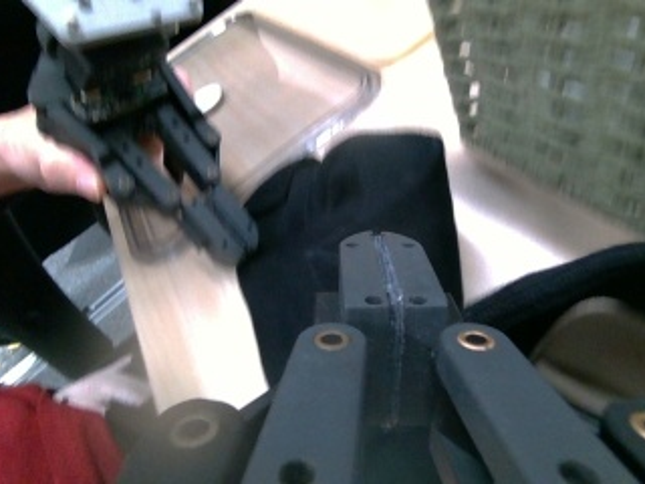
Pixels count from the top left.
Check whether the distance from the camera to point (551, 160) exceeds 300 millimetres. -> No.
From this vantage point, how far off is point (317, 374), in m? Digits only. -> 0.062
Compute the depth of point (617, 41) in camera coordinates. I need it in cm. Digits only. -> 11.7
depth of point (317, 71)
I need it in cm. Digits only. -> 33.6
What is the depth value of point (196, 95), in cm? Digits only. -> 39.7
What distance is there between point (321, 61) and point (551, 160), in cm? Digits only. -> 22.0
